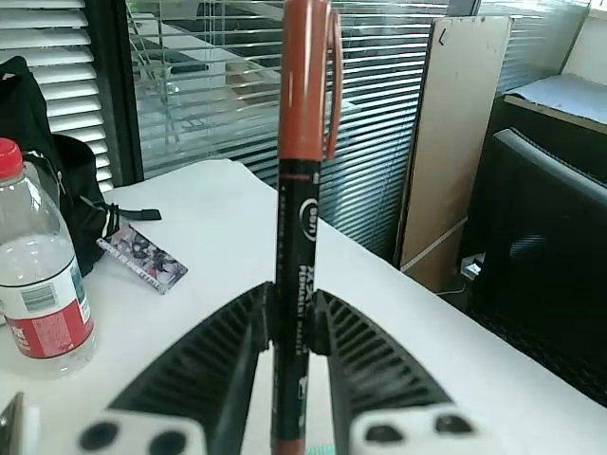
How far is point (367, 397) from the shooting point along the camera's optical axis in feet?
0.29

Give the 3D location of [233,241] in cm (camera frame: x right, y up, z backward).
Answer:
(-11.2, -1.9, -60.1)

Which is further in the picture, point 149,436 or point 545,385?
point 545,385

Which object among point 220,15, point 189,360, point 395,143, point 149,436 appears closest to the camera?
point 149,436

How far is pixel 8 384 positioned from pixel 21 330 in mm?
79

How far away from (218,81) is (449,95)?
2.026 ft

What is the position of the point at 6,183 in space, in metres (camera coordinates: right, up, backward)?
(-0.216, 0.031, -0.301)

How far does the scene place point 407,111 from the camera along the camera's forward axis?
3.822ft

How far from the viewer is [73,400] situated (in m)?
0.39

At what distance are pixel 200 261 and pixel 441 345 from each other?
31.6cm

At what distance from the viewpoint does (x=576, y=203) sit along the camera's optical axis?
459mm

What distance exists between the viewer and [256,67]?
2.609 feet

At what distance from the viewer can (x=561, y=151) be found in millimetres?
1372

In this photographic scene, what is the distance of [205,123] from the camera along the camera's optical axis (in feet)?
2.54

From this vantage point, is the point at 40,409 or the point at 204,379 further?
the point at 40,409

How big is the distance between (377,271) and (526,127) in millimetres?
1077

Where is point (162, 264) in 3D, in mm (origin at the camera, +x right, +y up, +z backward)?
(-184, -45, -522)

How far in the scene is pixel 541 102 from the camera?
4.384ft

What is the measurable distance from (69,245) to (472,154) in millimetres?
1223

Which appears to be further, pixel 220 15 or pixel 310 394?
pixel 220 15

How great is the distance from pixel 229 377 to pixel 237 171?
0.70 metres

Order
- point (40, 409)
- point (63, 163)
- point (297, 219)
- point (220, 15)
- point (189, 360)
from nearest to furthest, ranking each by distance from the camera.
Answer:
point (189, 360) → point (297, 219) → point (40, 409) → point (63, 163) → point (220, 15)

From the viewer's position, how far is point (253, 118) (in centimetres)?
84.4
